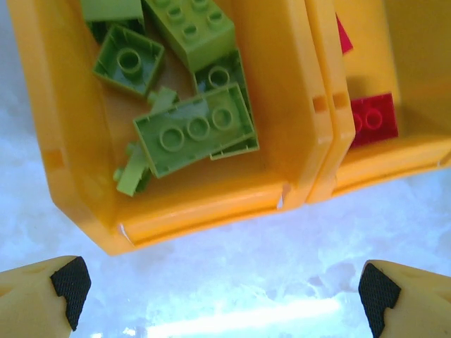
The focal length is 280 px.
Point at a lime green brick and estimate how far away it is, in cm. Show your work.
Pixel: (208, 123)
Edges: (143, 149), (247, 111)
Apparent size = √((247 - 143)² + (149 - 111)²) = 111 px
True size ≈ 6.1 cm
Distance = focal length × true size / apparent size = 280 × 6.1 / 111 = 15.4 cm
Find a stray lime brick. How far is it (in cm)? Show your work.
Pixel: (129, 63)
Edges: (119, 88), (140, 35)
Apparent size = √((140 - 119)² + (88 - 35)²) = 57 px
True size ≈ 3.3 cm
Distance = focal length × true size / apparent size = 280 × 3.3 / 57 = 16.2 cm
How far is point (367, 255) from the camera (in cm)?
21.9
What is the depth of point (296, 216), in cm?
20.8
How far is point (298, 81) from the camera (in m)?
0.128
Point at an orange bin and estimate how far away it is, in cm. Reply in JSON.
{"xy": [83, 117], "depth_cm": 13.4}
